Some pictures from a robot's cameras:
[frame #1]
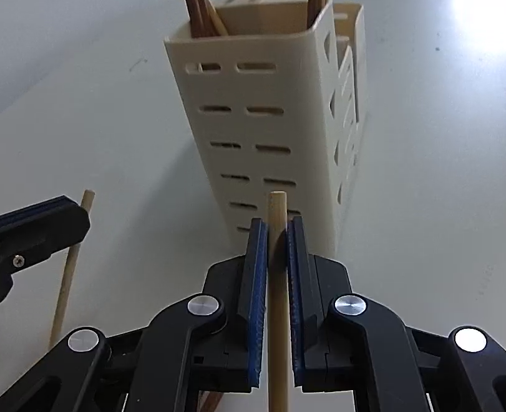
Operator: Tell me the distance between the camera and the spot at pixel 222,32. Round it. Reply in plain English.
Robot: Seen from the camera, the spot at pixel 222,32 lies at a depth of 20 cm.
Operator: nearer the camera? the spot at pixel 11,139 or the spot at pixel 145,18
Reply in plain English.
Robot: Of the spot at pixel 11,139 and the spot at pixel 145,18, nearest the camera position is the spot at pixel 11,139.
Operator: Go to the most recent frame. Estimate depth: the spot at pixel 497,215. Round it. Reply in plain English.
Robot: The z-distance from the camera to the spot at pixel 497,215 is 25 cm.
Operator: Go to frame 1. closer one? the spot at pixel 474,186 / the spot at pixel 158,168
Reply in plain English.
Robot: Out of the spot at pixel 474,186 and the spot at pixel 158,168, closest to the camera is the spot at pixel 474,186.
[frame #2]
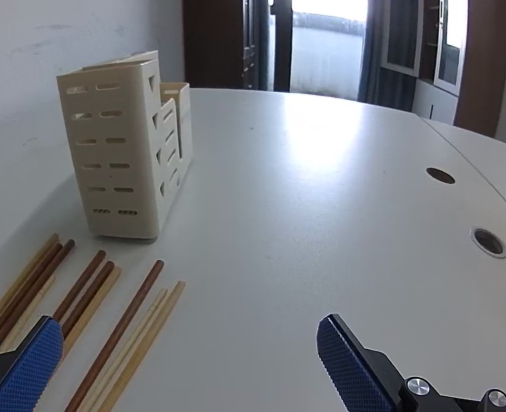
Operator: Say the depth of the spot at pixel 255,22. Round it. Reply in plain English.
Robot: From where the picture was taken, the spot at pixel 255,22 is about 244 cm away.
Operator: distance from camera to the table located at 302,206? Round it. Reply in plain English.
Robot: The z-distance from the camera to the table located at 302,206 is 34 cm.
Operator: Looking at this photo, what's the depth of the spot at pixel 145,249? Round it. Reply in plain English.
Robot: From the lens, the spot at pixel 145,249 is about 26 cm away.
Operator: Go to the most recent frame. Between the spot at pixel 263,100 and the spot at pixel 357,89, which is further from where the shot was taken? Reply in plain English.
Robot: Depth comparison of the spot at pixel 357,89 and the spot at pixel 263,100: the farther is the spot at pixel 357,89.
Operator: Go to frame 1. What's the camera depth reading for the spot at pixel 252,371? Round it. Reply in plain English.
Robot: Looking through the camera, the spot at pixel 252,371 is about 7 cm away.
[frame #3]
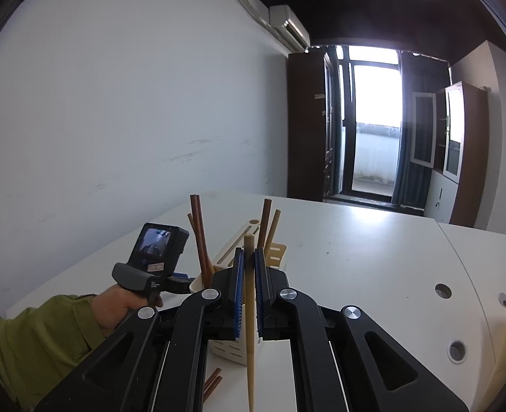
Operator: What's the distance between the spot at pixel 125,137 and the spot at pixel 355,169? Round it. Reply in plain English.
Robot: distance from the spot at pixel 125,137 to the spot at pixel 355,169 is roughly 311 cm
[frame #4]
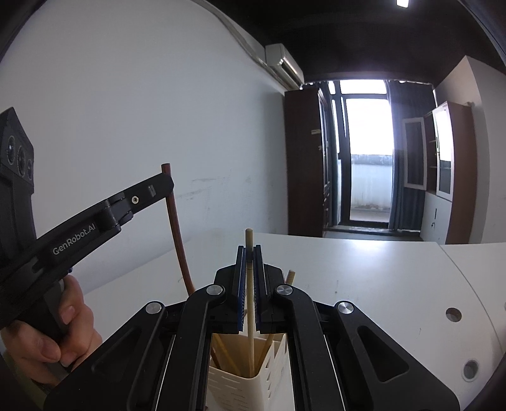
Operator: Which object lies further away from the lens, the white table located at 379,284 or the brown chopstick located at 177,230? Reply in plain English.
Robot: When the white table located at 379,284 and the brown chopstick located at 177,230 are compared by camera distance, the farther is the white table.
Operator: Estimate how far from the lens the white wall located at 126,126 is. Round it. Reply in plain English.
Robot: The estimated depth of the white wall located at 126,126 from the camera is 61 cm.
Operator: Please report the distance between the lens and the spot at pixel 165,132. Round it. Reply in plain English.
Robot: Along the camera's viewing axis, the spot at pixel 165,132 is 80 cm out.
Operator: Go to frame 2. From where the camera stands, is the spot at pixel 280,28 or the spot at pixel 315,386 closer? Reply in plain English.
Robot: Of the spot at pixel 280,28 and the spot at pixel 315,386, nearest the camera position is the spot at pixel 315,386.
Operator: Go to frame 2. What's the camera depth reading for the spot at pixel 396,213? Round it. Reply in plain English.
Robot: The spot at pixel 396,213 sits 34 cm from the camera.
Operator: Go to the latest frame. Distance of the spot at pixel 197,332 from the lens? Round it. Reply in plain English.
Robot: The scene depth at the spot at pixel 197,332 is 6 cm.
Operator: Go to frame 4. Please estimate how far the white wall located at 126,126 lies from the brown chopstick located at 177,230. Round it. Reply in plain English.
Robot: The brown chopstick located at 177,230 lies at a distance from the white wall located at 126,126 of about 74 cm.
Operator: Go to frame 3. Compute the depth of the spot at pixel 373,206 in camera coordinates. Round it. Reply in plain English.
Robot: The spot at pixel 373,206 is at a depth of 257 cm.
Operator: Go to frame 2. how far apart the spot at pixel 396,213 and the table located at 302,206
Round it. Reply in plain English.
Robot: The actual distance between the spot at pixel 396,213 and the table located at 302,206 is close to 11 cm.
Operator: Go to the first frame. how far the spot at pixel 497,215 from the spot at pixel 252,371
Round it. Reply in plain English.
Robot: A straight line from the spot at pixel 497,215 to the spot at pixel 252,371 would be 25 cm long.
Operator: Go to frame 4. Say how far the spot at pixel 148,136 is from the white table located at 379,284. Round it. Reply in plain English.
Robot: The straight-line distance between the spot at pixel 148,136 and the white table located at 379,284 is 101 cm.
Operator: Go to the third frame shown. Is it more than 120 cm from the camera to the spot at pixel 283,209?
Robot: Nope
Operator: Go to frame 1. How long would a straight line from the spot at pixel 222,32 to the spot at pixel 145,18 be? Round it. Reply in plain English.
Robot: Going straight from the spot at pixel 222,32 to the spot at pixel 145,18 covers 68 cm.
